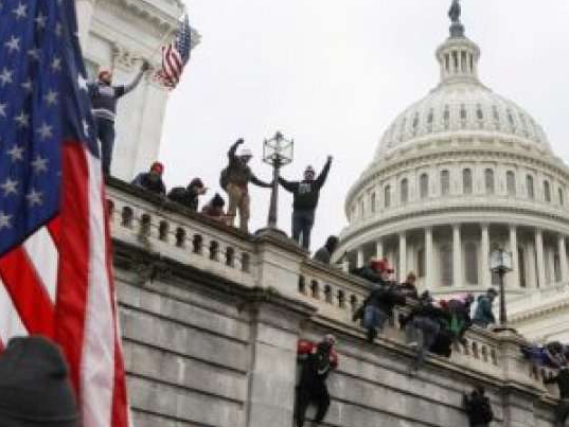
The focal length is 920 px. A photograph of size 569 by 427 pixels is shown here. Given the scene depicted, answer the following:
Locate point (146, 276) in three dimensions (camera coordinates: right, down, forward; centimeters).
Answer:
(-228, 104, 1544)

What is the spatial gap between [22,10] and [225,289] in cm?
1112

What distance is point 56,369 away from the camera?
280 centimetres

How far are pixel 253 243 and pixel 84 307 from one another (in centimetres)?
1272

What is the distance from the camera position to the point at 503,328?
73.7 ft

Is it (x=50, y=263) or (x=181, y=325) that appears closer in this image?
(x=50, y=263)

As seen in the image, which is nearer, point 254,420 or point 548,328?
point 254,420

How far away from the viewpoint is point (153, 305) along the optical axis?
50.7 feet

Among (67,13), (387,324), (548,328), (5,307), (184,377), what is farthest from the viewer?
(548,328)

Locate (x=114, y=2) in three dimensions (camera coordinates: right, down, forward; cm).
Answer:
(-634, -790, 3499)

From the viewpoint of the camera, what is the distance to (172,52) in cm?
2349

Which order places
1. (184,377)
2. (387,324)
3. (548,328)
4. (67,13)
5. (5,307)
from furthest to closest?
(548,328)
(387,324)
(184,377)
(67,13)
(5,307)

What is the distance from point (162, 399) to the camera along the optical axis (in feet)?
48.8

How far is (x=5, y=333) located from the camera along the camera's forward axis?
182 inches

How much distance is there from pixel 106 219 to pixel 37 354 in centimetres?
235

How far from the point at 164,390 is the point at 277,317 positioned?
2820 millimetres

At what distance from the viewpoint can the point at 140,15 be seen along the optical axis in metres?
35.8

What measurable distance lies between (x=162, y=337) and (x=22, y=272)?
35.1 ft

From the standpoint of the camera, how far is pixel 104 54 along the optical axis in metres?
34.5

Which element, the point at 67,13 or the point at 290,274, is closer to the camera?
the point at 67,13

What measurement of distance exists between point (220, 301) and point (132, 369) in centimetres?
227

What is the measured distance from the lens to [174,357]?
50.3 feet

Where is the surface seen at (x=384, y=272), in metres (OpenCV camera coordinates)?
(2.25, 1.34, 20.68)
